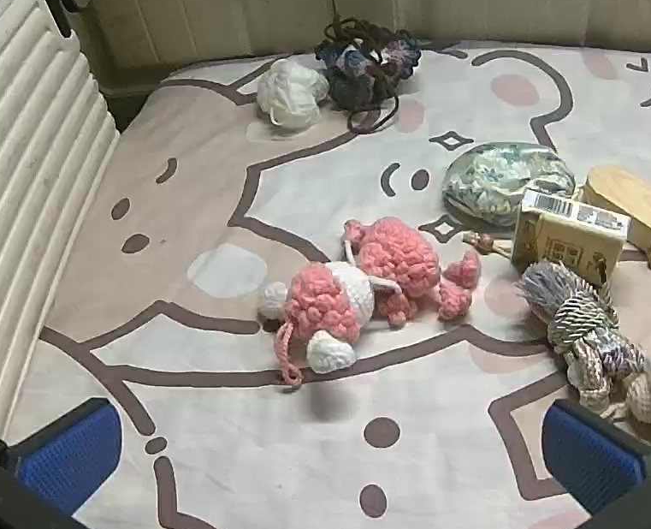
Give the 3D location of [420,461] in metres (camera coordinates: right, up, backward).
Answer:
(0.055, -0.115, -0.358)

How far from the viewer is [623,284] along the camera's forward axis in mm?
419

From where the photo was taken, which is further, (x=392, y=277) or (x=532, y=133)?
(x=532, y=133)

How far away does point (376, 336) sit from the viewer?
1.379ft

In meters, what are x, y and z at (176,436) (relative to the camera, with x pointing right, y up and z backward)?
(-0.095, -0.109, -0.392)

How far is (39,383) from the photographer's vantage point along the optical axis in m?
0.443

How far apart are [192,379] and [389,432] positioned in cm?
13.7

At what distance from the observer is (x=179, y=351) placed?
43.6 cm

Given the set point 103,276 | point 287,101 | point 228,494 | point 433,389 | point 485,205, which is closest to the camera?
point 228,494

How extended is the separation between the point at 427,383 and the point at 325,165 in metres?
0.220

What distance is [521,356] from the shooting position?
1.292 feet

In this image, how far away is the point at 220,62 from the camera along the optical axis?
64.9 centimetres

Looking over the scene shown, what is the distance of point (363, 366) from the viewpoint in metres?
0.407

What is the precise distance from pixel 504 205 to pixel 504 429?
0.532ft

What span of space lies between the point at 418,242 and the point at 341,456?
0.144 meters

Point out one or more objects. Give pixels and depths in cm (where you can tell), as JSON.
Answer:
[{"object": "white yarn ball", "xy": [288, 94], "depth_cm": 54.2}, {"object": "patterned pouch", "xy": [500, 180], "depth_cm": 45.4}, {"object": "small carton", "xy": [569, 235], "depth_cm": 39.9}, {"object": "cartoon-print mat", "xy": [248, 505], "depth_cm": 35.5}, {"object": "pink crochet toy", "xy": [368, 287], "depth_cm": 40.6}, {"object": "knotted grey rope tassel", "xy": [577, 325]}]

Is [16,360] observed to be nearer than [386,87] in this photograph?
Yes

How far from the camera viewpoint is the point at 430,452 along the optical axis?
0.362 m
